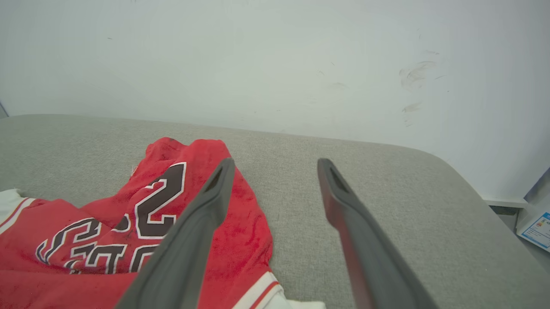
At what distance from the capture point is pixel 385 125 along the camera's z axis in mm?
604

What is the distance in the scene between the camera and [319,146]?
0.408 m

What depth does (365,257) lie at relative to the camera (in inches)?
2.50

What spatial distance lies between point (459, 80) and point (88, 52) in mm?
1041

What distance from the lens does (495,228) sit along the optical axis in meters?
0.264

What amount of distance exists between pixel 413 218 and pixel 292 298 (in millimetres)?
191

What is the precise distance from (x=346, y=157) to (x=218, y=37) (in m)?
0.444

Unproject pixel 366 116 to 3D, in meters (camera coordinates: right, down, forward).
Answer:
(0.263, -0.104, 0.597)

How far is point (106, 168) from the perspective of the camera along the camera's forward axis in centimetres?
31.3

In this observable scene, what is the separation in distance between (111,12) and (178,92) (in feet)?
0.858

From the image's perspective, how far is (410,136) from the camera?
611 mm

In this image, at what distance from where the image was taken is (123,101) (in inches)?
26.65

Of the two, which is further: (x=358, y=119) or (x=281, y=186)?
(x=358, y=119)

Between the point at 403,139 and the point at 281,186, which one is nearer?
the point at 281,186

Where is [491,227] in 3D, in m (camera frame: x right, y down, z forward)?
(0.291, 0.100, 0.266)

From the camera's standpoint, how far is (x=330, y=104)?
594 mm

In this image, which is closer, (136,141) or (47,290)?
(47,290)
